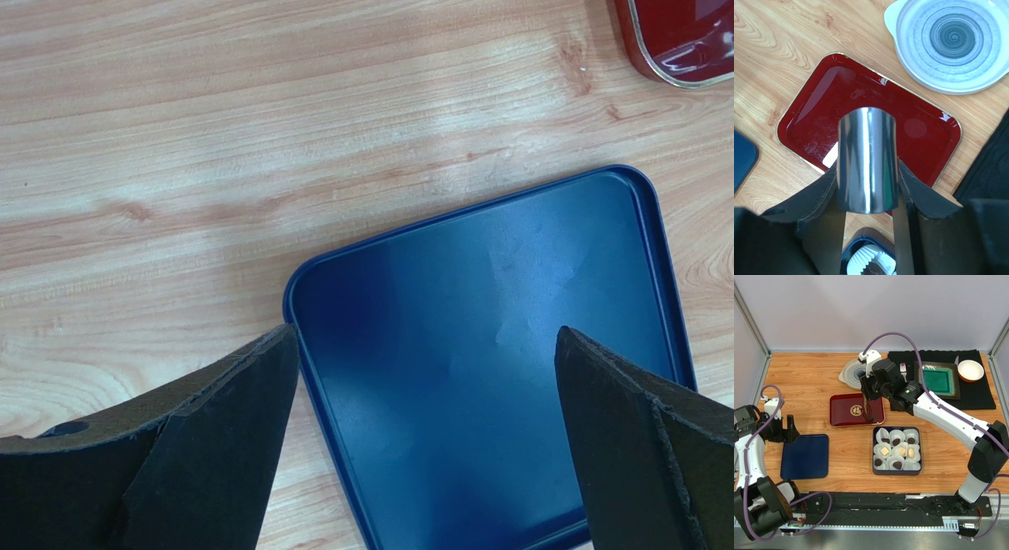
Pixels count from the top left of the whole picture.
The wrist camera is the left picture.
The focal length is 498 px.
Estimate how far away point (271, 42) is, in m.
0.21
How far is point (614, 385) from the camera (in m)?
0.10
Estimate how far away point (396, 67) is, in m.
0.22
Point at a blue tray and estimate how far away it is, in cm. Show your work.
Position in the image: (483, 390)
Endpoints: (324, 436), (685, 329)
Apparent size = √((685 − 324)² + (436 − 329)²) = 377 px
Actual size ≈ 19.3 cm
Depth = focal length × actual size ÷ apparent size = 498 × 19.3 ÷ 377 = 25.5 cm
